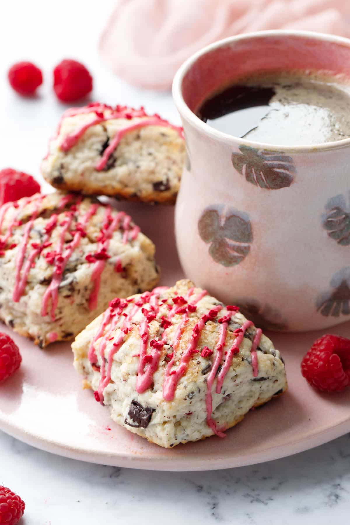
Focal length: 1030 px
In the actual world, the fresh raspberry @ (x=71, y=81) is how far from the glazed scone @ (x=177, y=365)? No need to be exact. Say it as you would aloud.
ten inches
What's the depth of the fresh raspberry @ (x=71, y=81) in this frame? No need to be exact. Say it as you would aloud.
twenty-two inches
Estimate depth: the glazed scone @ (x=177, y=365). No need to be exact. Say it as you would aloud.
thirteen inches
From the camera's point of view, is pixel (x=10, y=316) or pixel (x=258, y=150) farther away?
pixel (x=10, y=316)
the depth at pixel (x=299, y=415)? No need to be exact. Say it as you would aloud.
fourteen inches
Tell me how far into the scene pixel (x=190, y=236) sits, measured from the camera. No need to be exact. Say it as you would aloud.
fifteen inches
What distance separates pixel (x=190, y=236) from pixel (x=10, y=316)? No need to be exact. Say it as you would aloud.
three inches
